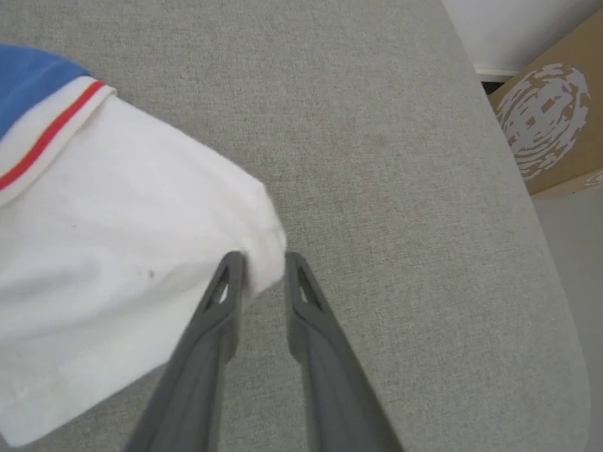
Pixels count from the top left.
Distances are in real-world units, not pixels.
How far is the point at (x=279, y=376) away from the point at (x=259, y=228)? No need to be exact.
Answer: 7 cm
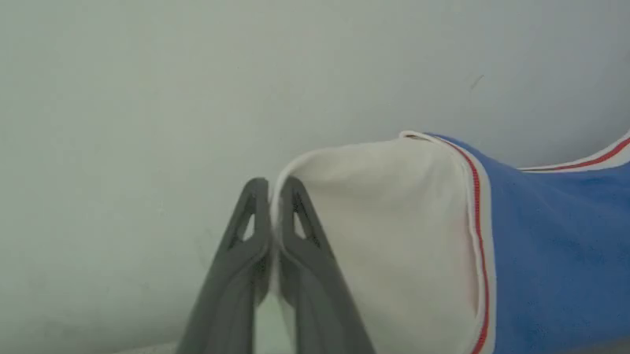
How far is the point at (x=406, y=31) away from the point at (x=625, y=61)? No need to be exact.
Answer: 20 cm
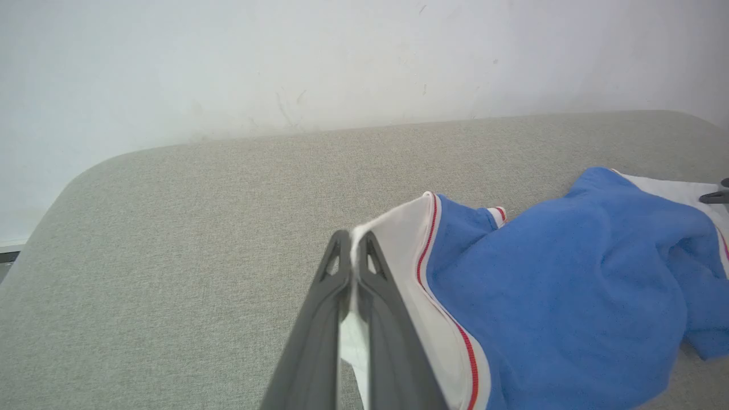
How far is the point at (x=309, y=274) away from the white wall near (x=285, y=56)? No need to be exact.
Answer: 37 cm
